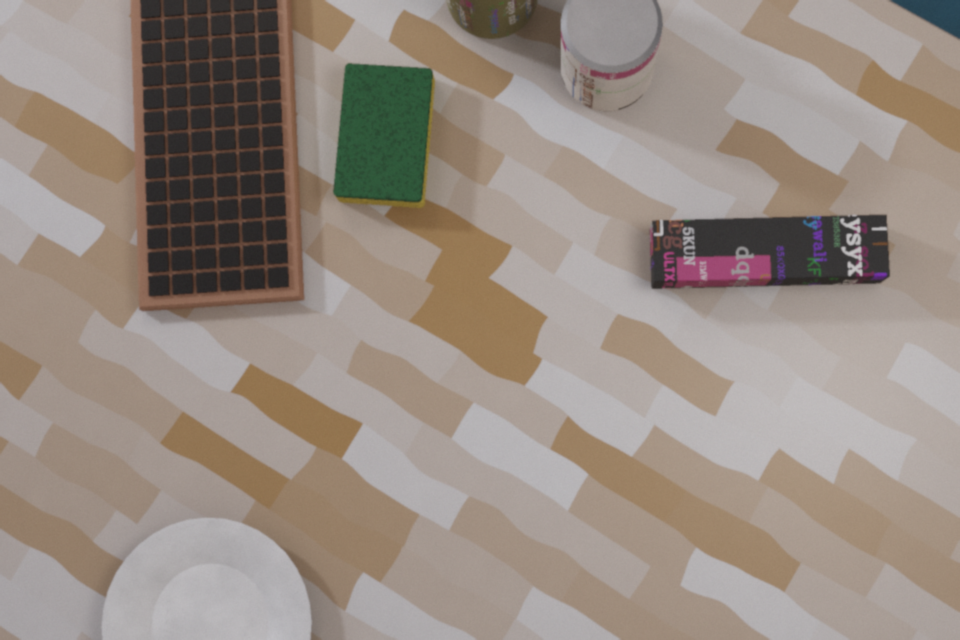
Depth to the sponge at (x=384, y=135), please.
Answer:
around 112.4 cm
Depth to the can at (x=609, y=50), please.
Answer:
around 103.7 cm
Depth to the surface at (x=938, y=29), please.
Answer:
around 113.8 cm
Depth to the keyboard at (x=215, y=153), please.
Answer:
around 114.0 cm
